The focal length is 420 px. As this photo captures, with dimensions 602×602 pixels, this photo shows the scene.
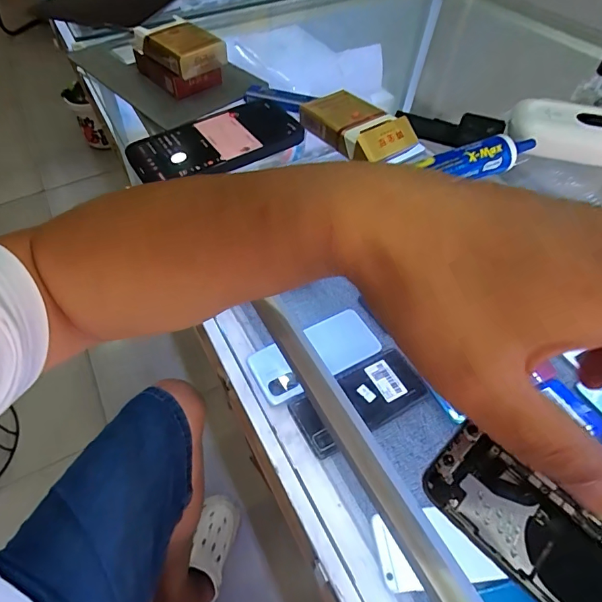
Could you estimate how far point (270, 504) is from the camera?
3.527 feet

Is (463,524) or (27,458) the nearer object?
(463,524)

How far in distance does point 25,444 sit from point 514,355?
50.12 inches

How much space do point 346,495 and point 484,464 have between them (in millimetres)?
279

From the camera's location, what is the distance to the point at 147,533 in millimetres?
538

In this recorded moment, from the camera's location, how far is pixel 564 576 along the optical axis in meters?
0.20

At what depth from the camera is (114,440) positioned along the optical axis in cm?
56.8

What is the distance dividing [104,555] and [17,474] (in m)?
0.75

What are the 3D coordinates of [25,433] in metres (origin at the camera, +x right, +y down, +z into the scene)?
(-0.721, 0.347, 1.075)

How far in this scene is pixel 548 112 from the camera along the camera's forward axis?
36.2 centimetres

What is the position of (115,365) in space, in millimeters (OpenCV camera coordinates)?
(-524, 182, 1164)

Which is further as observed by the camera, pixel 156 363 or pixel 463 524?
pixel 156 363

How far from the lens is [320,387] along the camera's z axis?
0.25 meters

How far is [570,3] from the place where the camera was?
154.4 cm

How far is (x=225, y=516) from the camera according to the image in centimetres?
96.9

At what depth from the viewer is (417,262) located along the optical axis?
0.496 feet

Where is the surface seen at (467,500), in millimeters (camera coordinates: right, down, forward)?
(78, 93, 209)

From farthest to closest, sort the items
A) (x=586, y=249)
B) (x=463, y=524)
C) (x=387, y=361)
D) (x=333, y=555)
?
(x=387, y=361) > (x=333, y=555) > (x=463, y=524) > (x=586, y=249)

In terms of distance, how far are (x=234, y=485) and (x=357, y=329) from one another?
2.425 ft

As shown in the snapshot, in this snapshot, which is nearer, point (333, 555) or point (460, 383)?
point (460, 383)

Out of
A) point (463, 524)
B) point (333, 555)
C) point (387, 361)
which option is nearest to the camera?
point (463, 524)

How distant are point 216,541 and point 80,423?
1.661ft

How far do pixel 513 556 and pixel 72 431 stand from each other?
1.21 m
